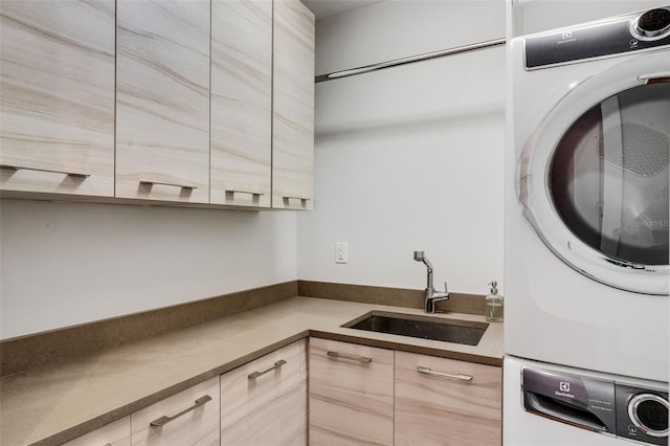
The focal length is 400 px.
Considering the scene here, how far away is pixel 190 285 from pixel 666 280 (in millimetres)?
1616

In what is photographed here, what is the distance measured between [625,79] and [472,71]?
0.96 meters

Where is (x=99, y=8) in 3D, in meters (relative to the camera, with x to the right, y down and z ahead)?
(-0.63, -0.57, 1.06)

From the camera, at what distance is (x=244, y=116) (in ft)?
5.07

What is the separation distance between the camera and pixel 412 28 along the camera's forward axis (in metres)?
2.06

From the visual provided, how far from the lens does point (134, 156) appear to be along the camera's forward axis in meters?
1.15

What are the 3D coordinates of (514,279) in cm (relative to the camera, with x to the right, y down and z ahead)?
(52, 16, 116)

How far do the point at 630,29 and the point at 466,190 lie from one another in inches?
37.7

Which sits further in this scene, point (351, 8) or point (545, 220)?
point (351, 8)

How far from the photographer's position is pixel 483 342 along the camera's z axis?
145cm

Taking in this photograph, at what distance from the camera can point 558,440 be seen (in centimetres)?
108

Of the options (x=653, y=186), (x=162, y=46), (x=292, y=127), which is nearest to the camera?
(x=653, y=186)

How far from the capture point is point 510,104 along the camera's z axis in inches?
46.4

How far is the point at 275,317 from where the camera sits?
1.80 meters

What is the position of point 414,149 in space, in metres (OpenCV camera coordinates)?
(0.41, -0.38, 2.04)

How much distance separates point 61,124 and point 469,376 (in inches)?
54.8

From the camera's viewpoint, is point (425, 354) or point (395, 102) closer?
point (425, 354)

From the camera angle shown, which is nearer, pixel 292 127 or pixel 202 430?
pixel 202 430

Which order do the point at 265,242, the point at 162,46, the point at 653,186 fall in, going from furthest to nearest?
the point at 265,242 > the point at 162,46 > the point at 653,186

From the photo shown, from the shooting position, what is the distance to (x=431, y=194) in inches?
78.6

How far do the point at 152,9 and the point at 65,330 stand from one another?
3.37 ft

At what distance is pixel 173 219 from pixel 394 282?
1.12 metres

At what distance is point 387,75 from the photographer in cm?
211
